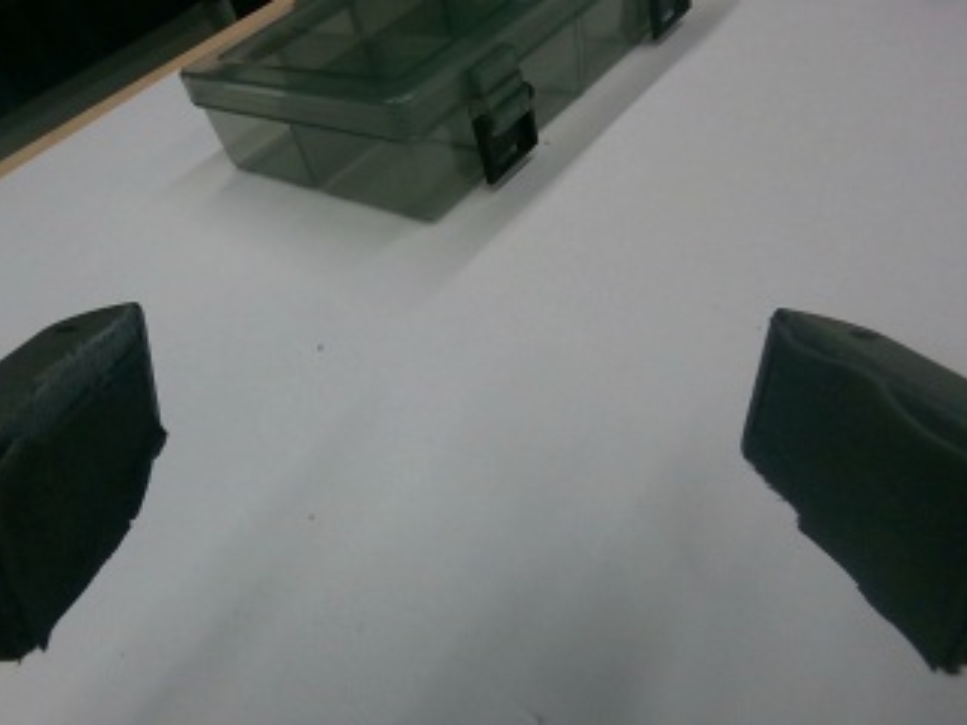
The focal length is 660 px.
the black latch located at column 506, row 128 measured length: 4.1 cm
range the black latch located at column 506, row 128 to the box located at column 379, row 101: 4.6 cm
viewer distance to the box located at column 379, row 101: 20.2 cm
